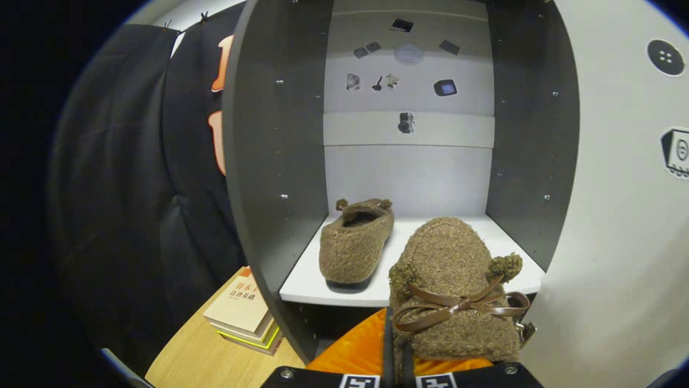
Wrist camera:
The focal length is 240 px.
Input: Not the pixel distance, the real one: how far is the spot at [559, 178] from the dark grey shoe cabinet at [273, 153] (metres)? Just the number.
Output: 0.326
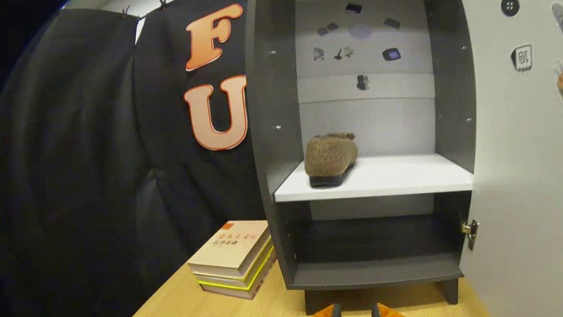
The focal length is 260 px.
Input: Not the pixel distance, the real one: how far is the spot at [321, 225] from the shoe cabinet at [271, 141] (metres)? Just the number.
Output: 0.313
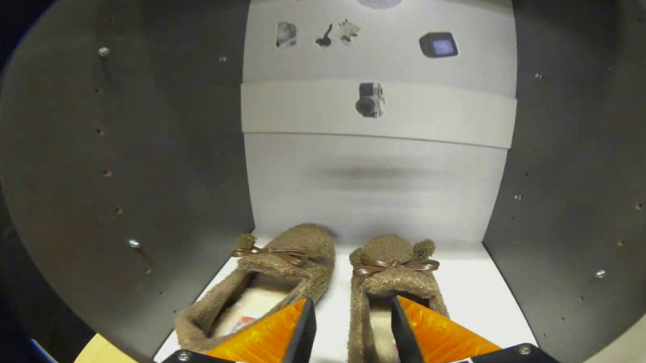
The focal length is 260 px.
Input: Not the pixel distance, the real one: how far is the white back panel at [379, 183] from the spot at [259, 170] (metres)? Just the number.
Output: 0.153
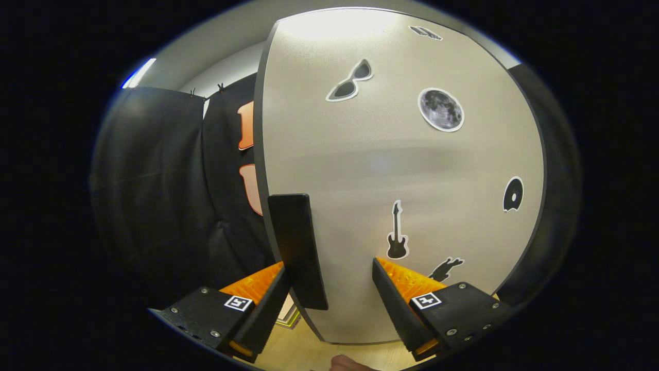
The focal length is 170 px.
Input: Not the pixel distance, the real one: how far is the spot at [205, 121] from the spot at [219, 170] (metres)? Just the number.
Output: 0.417
